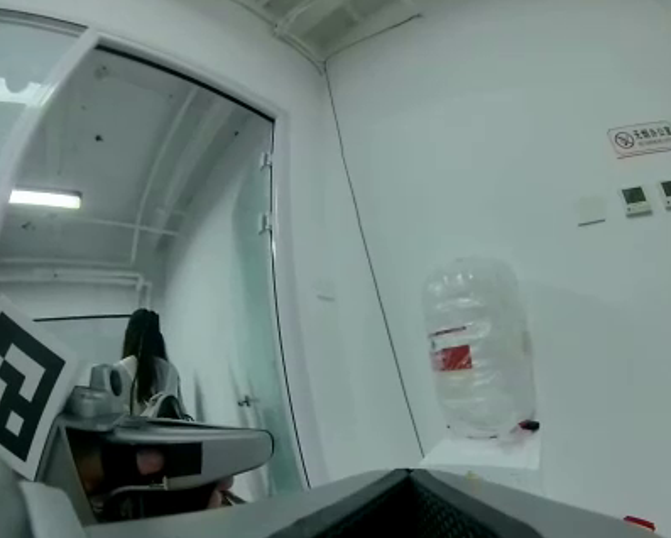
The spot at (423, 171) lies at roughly 93.9 centimetres from the camera.
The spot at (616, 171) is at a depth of 47.7 centimetres.
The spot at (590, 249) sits 50.2 centimetres from the camera.
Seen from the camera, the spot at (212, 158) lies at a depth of 205.9 centimetres.
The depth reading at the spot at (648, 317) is 34.6 centimetres.
